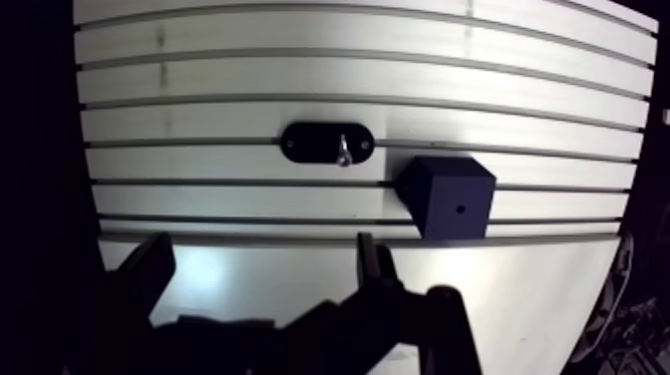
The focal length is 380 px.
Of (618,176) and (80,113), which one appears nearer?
(80,113)

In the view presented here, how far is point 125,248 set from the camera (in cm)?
45.5

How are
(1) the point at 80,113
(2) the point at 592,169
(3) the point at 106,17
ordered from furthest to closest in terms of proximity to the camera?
1. (2) the point at 592,169
2. (1) the point at 80,113
3. (3) the point at 106,17

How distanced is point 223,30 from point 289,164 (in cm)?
17.0

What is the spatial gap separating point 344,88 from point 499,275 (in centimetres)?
34.0

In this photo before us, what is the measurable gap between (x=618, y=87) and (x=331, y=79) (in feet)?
1.327

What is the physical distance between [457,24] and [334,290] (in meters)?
0.364

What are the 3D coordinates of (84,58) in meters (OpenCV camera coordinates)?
(-0.299, -0.169, 0.369)

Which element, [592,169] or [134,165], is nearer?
[134,165]

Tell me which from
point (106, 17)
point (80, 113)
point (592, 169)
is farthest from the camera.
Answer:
point (592, 169)

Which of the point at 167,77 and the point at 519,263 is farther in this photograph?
the point at 519,263

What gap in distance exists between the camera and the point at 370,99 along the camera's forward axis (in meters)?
0.417

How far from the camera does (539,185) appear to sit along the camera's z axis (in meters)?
0.466

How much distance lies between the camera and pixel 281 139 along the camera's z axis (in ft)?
1.353

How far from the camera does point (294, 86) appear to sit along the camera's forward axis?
40.2cm

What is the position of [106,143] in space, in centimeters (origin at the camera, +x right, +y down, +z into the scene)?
(-28.3, -6.9, 41.8)

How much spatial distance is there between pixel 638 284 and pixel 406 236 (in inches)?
90.62

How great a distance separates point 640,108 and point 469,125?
303 mm

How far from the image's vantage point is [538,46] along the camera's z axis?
0.388m

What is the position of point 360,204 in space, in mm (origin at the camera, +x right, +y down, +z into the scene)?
(35, 8, 460)

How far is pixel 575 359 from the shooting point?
60.1 centimetres

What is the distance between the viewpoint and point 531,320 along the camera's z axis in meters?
0.545

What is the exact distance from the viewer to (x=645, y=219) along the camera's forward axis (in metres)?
1.610
